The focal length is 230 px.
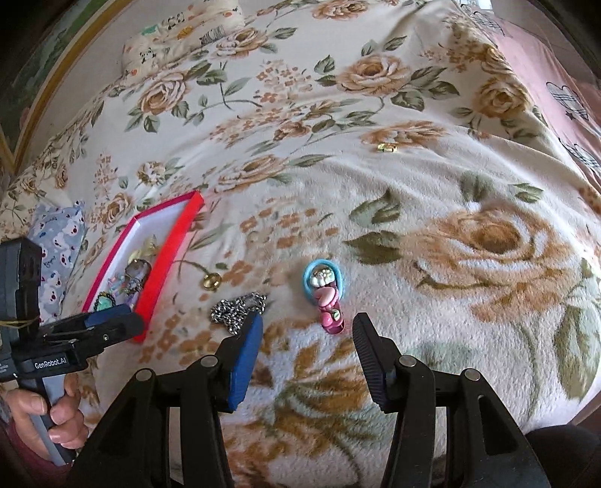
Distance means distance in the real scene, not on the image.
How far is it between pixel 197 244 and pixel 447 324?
0.305 metres

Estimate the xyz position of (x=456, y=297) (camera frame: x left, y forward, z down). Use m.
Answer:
(-0.106, 0.135, 0.028)

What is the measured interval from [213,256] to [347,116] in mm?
383

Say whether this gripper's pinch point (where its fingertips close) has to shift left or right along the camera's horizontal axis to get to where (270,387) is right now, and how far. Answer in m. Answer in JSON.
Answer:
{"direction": "left", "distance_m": 0.024}

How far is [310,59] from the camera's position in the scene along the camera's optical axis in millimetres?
420

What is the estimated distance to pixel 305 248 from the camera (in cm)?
22.1

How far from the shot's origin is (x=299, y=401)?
12.6cm

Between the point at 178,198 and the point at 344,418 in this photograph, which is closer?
the point at 344,418

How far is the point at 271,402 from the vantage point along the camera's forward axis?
13.0 cm

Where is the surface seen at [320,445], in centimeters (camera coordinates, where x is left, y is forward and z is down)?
(-0.9, 10.5, 11.2)

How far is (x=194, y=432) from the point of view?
4.4 centimetres

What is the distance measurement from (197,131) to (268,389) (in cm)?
61.7

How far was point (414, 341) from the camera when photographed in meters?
0.129

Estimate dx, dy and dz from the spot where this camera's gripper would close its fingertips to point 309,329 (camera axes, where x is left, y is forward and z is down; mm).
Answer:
(-2, 30, 15)

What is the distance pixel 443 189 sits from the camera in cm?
20.7

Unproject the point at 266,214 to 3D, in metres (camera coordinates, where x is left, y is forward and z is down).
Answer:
(0.048, 0.282, -0.054)

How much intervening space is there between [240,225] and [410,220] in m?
0.202

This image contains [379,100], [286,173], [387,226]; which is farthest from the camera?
[379,100]

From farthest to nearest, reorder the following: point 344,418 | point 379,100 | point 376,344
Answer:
point 379,100 → point 344,418 → point 376,344

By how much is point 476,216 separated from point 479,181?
0.174 ft

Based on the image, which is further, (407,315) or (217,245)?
(217,245)

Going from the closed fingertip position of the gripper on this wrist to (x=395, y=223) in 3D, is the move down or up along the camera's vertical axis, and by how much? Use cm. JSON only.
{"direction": "up", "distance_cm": 6.8}

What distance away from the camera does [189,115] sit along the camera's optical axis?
0.475m

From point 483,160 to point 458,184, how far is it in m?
0.086

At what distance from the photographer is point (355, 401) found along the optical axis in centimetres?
11.7

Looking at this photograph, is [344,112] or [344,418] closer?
[344,418]

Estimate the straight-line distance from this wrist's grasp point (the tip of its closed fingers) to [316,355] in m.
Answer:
0.033
